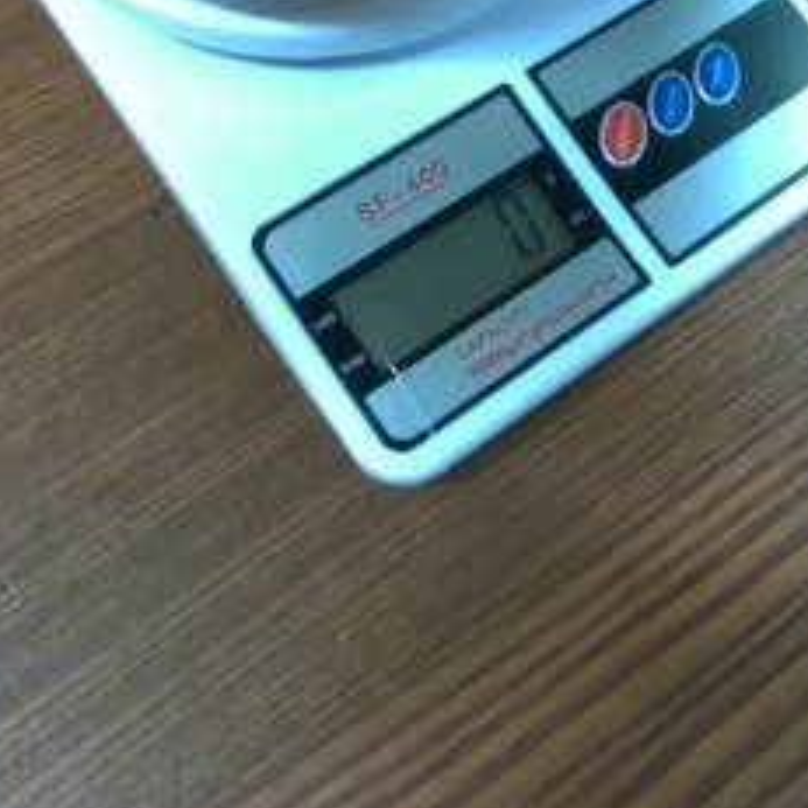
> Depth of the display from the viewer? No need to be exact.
246 millimeters
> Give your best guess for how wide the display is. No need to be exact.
20 millimeters
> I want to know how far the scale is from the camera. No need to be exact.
259 millimeters
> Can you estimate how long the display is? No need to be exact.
51 millimeters
